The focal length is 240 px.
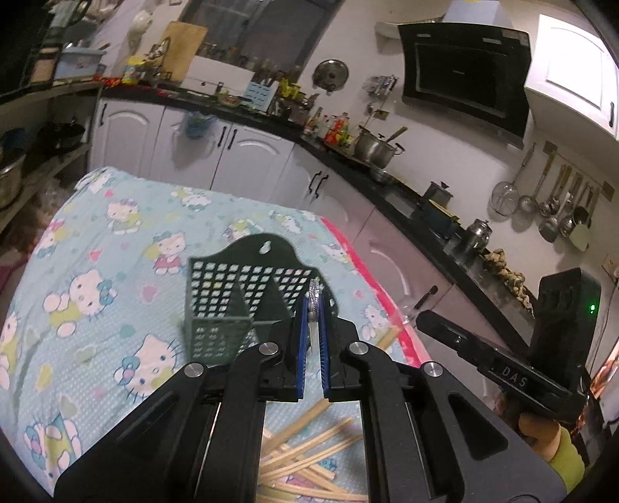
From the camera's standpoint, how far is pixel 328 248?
662 mm

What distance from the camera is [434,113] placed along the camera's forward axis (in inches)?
46.21

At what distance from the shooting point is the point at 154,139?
1.02 m

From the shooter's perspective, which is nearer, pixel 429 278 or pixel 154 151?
pixel 429 278

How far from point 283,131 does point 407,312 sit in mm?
1207

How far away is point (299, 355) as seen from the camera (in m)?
0.07

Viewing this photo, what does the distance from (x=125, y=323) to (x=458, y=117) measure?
1605mm

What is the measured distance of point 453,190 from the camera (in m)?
1.07

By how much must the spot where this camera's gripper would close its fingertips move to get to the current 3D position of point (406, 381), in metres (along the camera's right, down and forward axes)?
(0.033, 0.011, -0.064)

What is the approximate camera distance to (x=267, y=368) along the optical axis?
0.07 meters

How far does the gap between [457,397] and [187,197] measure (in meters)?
0.65

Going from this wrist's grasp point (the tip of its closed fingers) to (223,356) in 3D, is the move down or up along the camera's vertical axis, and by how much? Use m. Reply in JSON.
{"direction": "down", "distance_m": 0.101}

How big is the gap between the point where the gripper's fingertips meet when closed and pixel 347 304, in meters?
0.39

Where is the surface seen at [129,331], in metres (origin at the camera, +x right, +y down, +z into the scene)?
(-0.234, 0.111, 0.230)

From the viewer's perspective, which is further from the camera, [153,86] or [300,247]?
[153,86]

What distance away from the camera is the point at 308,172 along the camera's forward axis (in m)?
1.23

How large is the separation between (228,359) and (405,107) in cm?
175.3

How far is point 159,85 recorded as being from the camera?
1.12 meters

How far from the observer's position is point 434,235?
0.67 metres

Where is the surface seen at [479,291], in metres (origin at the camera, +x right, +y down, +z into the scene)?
(0.404, 0.106, 0.456)

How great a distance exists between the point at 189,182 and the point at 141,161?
34.0 cm

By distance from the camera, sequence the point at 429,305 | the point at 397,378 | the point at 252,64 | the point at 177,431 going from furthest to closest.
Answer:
the point at 252,64
the point at 429,305
the point at 397,378
the point at 177,431

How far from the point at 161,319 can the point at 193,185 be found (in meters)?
1.25

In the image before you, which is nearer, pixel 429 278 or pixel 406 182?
pixel 429 278

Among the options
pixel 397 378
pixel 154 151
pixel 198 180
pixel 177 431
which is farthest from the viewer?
pixel 198 180

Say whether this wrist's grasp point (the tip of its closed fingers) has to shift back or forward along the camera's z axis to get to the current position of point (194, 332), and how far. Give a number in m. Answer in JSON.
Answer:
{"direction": "forward", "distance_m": 0.076}

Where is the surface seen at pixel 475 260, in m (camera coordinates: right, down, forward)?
(0.609, 0.051, 0.722)
